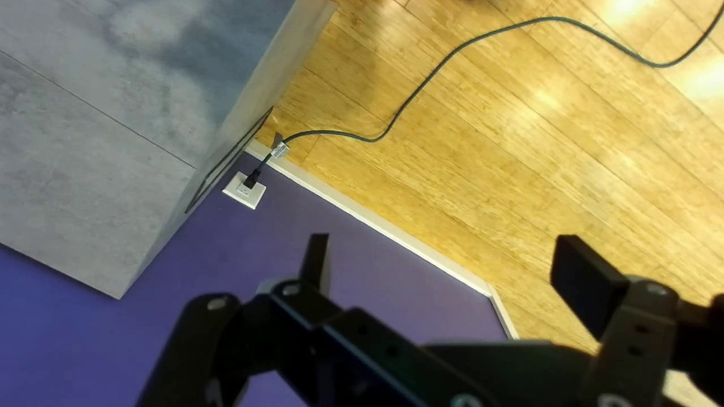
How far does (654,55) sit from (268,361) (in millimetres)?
1613

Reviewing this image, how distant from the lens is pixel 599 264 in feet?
0.436

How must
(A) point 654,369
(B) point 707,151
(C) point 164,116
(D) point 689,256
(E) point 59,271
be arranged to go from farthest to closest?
(D) point 689,256 > (B) point 707,151 > (E) point 59,271 > (C) point 164,116 > (A) point 654,369

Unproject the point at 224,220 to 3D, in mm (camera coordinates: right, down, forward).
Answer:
(-296, 30, 872)

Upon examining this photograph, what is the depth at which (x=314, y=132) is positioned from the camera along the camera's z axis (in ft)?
4.335

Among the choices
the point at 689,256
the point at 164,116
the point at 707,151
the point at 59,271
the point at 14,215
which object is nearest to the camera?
the point at 164,116

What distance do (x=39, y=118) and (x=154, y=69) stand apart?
0.461 ft

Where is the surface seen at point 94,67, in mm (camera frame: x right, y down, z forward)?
(-274, -141, 421)

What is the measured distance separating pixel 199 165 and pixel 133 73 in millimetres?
115

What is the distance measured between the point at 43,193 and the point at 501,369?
0.567m

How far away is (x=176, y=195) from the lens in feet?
1.627

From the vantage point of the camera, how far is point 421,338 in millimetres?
944

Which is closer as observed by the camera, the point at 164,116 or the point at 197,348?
the point at 197,348

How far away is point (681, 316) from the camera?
0.111 metres

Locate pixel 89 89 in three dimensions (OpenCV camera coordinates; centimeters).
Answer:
(-28.6, -12.1, 43.1)

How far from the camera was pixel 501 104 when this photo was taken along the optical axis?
53.03 inches

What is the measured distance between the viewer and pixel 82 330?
499mm

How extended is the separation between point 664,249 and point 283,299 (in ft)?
6.288

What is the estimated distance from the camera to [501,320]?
4.306 ft

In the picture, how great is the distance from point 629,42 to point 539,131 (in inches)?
14.48

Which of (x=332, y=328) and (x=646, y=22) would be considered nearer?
(x=332, y=328)

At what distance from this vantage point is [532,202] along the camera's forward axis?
4.907 ft
